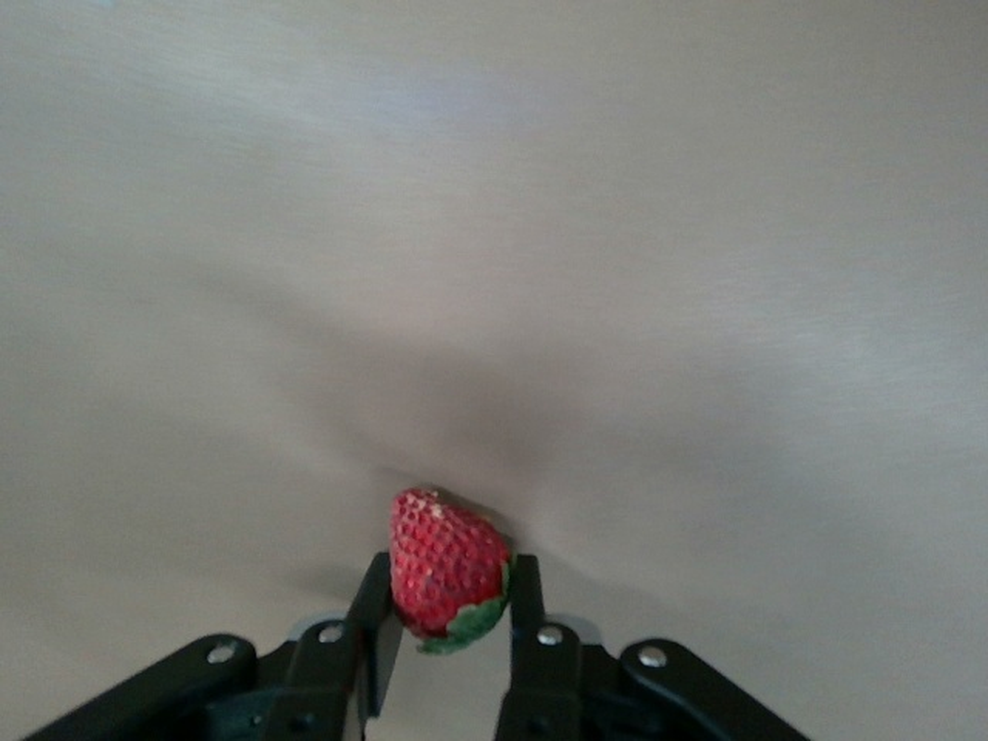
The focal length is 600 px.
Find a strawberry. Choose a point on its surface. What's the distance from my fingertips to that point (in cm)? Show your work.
Where the fingertips would meet: pixel (458, 590), depth ≈ 16.4 cm
Strawberry: pixel (451, 559), depth ≈ 13.2 cm
Forward = object depth - fingertip depth = 13.2 - 16.4 = -3.2 cm
Right of the fingertips ≈ 0.1 cm
Down from the fingertips ≈ -1.8 cm
Straight-line distance = √(forward² + right² + down²) = √((-3.2)² + 0.1² + (-1.8)²) = 3.7 cm
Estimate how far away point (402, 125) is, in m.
0.139
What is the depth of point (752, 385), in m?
0.153
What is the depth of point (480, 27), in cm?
13.6
